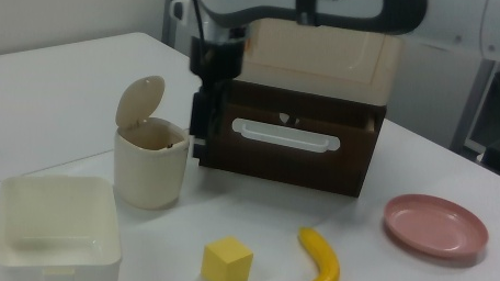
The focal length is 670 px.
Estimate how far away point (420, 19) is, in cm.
63.3
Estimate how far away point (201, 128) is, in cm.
91.1
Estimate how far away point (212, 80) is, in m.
0.91
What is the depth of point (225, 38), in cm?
86.8
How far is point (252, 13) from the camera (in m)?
0.72
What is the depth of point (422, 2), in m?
0.62
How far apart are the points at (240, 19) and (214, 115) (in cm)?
20.9
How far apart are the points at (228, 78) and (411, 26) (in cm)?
30.5
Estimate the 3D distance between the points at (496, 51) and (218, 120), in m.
0.46
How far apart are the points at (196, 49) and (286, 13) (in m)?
0.22
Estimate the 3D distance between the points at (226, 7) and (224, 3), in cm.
0.4
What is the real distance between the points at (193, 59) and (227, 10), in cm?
18.2
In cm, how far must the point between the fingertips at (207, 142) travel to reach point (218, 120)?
4.7
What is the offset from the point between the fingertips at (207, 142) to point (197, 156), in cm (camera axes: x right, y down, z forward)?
-1.7, 2.4, -4.0
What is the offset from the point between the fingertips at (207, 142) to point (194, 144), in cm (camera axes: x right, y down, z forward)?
-2.2, 0.7, -4.9
